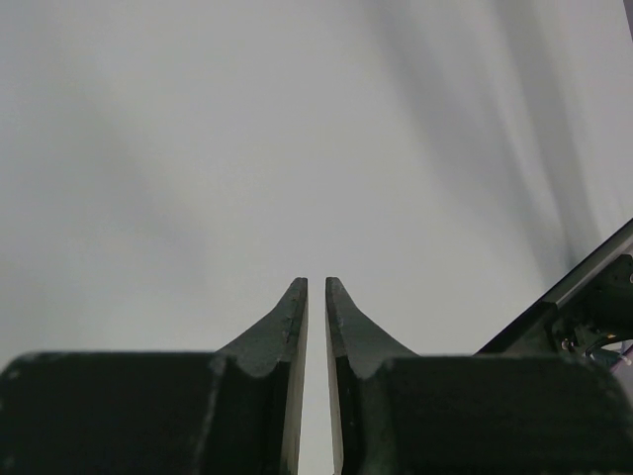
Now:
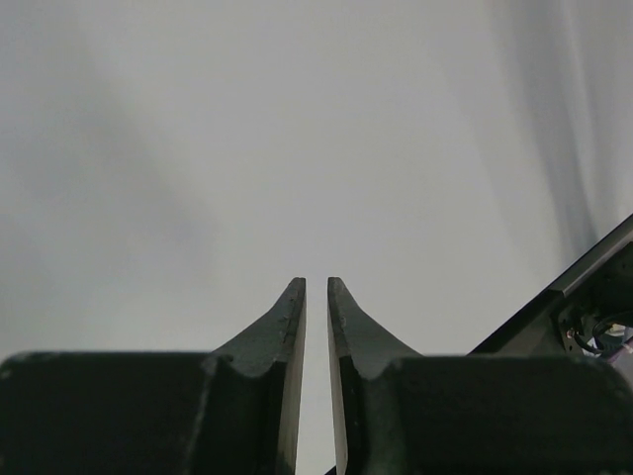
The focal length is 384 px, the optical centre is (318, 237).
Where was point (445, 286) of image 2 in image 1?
[437, 297]
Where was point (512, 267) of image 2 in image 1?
[503, 279]
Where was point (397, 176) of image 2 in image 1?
[387, 194]
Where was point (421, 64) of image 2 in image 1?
[407, 92]
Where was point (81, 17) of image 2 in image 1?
[104, 59]
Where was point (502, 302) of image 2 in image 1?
[495, 313]
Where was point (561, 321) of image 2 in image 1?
[555, 332]
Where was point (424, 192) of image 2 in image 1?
[414, 208]
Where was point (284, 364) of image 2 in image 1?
on the gripper
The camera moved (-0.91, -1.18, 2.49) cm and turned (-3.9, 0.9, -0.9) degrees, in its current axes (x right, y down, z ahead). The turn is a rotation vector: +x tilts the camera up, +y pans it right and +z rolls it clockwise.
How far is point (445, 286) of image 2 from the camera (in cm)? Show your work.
Match in image 1: (437, 297)
Lens distortion: small
Without the rotation = (437, 297) rotated by (3.9, -0.9, 0.9) degrees = (429, 272)
Parallax in x = 429 - 445 = -16 px
Pixels from centre = 429 - 318 = 111 px
Depth = (focal length * move right - pixels from centre * move ahead) / parallax = (384 * (-0.91) - 111 * 2.49) / (-16) = (-349.44 - 276.39) / (-16) = -625.83 / (-16) = 39.1 cm
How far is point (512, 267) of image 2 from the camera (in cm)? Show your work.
Match in image 1: (503, 279)
Lens distortion: small
Without the rotation = (503, 279) rotated by (3.9, -0.9, 0.9) degrees = (494, 255)
Parallax in x = 494 - 512 = -18 px
Pixels from centre = 494 - 318 = 176 px
Depth = (focal length * move right - pixels from centre * move ahead) / parallax = (384 * (-0.91) - 176 * 2.49) / (-18) = (-349.44 - 438.24) / (-18) = -787.68 / (-18) = 43.8 cm
